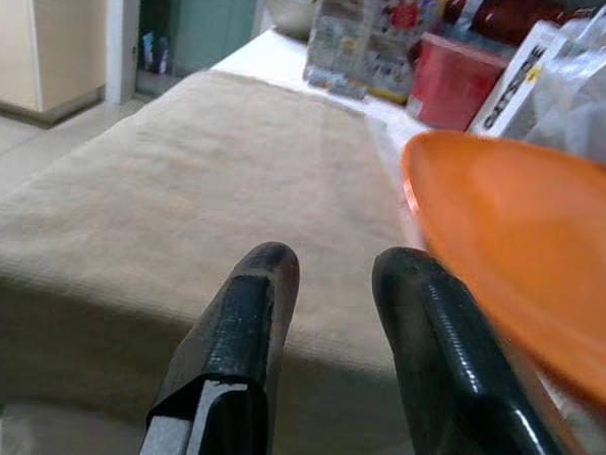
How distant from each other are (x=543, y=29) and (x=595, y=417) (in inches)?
13.36

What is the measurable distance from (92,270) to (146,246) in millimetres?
23

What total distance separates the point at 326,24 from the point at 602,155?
328 millimetres

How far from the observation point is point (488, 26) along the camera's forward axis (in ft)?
1.585

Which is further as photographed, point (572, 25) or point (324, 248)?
point (572, 25)

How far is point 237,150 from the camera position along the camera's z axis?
25.5 cm

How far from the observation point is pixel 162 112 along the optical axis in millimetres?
272

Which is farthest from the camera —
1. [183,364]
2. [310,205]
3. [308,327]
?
[310,205]

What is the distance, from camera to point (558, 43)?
13.30 inches

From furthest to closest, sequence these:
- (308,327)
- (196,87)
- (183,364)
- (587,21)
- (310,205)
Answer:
1. (587,21)
2. (196,87)
3. (310,205)
4. (308,327)
5. (183,364)

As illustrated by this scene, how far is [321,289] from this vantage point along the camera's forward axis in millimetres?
165

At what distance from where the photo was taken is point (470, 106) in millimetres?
421

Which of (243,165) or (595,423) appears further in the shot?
(243,165)

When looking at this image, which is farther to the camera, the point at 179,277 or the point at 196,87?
the point at 196,87

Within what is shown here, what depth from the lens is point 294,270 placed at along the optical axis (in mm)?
106

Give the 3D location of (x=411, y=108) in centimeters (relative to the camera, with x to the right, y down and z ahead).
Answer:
(12.5, -13.8, 46.6)

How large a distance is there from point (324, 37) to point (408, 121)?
0.155 metres

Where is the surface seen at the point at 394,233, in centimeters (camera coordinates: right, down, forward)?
(4.9, 0.3, 21.8)

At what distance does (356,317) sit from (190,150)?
14.2 cm

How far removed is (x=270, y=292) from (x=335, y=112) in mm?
338

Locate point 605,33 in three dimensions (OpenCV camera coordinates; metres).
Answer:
(0.291, -0.187, 0.384)

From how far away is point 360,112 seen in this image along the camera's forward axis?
1.348ft

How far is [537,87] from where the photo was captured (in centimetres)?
32.5
